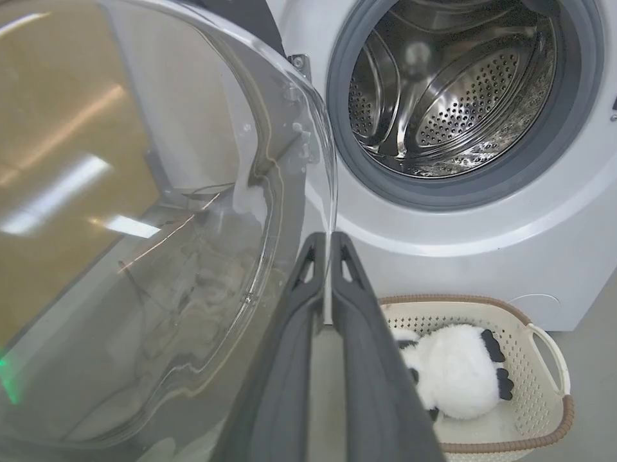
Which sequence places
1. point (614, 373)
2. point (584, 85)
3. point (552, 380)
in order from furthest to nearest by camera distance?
point (614, 373) > point (552, 380) > point (584, 85)

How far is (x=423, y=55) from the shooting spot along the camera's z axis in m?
0.667

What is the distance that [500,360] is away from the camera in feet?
1.542

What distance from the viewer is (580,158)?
38.9cm

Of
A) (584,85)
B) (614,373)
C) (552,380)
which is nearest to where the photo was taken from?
(584,85)

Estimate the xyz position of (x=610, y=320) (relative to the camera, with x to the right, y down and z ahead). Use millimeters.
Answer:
(652, 196, 610)

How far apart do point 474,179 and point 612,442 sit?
0.483m

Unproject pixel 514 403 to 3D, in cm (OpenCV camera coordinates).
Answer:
(32.3, 27.3, 46.6)

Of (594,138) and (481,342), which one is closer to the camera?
(594,138)

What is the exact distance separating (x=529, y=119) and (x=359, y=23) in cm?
28.9

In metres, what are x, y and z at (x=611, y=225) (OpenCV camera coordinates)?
(0.453, -0.007, 0.421)

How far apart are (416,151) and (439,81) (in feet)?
0.570

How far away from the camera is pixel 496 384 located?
0.460m

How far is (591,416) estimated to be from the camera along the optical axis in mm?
481

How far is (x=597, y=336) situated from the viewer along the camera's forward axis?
1.932 feet

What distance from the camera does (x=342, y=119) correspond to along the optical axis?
41.1 centimetres

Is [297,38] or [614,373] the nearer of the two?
[297,38]

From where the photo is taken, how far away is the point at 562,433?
1.139ft

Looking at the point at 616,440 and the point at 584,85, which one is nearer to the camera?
the point at 584,85

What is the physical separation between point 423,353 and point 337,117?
1.292 feet

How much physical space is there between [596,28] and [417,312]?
46.9cm

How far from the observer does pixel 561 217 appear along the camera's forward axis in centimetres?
43.2

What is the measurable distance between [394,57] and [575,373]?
0.738 m
